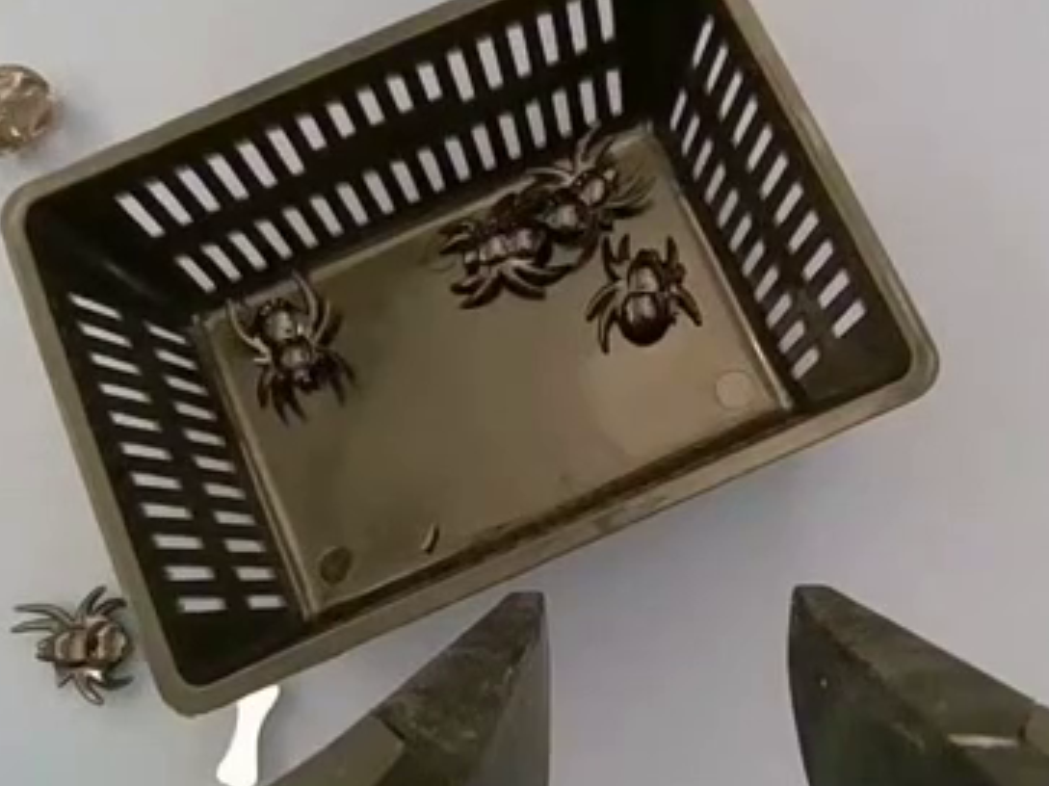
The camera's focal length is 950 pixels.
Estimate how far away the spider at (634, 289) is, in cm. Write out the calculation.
Real size ≈ 2.7 cm
Opposite edges: (617, 242), (653, 342)
Size in the image = sqrt((653 - 617)^2 + (342 - 242)^2) = 106 px
Depth = focal length * real size / size in the image = 950 * 2.7 / 106 = 24.2 cm
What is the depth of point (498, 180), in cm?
23.5
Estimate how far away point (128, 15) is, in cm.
25.7
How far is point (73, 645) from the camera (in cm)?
22.5
